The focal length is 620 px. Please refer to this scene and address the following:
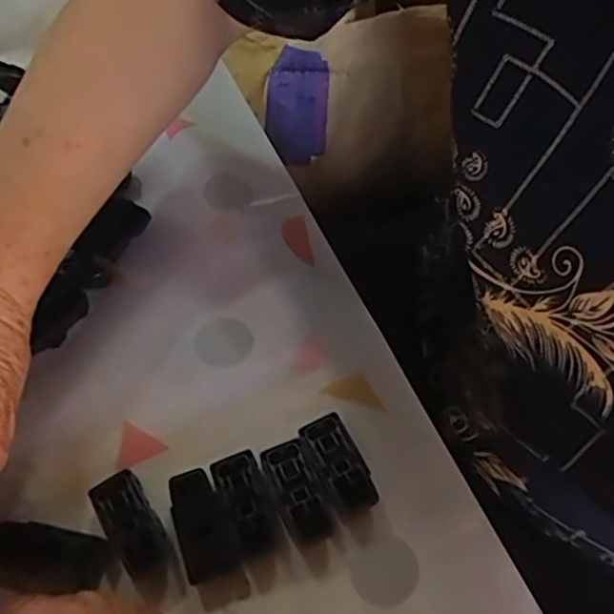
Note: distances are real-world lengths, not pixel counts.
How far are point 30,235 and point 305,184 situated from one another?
267 millimetres

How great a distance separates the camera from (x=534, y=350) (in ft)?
0.995

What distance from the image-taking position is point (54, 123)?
0.936 feet

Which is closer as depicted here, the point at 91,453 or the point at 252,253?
the point at 91,453

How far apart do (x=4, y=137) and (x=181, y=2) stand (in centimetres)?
10.6

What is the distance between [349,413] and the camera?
338 millimetres

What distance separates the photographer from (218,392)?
33.9 centimetres

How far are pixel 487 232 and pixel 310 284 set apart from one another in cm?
11.6

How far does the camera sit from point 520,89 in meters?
0.266

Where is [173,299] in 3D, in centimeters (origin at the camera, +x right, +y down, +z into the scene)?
(-7.7, -0.4, 35.8)

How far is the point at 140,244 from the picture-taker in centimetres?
37.5

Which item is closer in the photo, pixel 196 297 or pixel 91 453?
pixel 91 453

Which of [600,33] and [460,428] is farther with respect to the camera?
[460,428]

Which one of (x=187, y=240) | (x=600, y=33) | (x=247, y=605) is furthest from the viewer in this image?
(x=187, y=240)

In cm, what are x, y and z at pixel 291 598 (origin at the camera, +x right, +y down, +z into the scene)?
(-0.8, 13.9, 29.6)

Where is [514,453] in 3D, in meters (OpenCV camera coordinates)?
(0.120, 0.085, 0.359)

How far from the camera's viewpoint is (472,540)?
31.6 cm

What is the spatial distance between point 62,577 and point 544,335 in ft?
0.824

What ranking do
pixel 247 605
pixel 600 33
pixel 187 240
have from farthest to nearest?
pixel 187 240
pixel 600 33
pixel 247 605

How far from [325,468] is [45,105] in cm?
21.8

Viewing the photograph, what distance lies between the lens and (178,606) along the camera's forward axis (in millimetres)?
294

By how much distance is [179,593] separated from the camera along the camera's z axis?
0.975ft

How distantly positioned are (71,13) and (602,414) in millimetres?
313
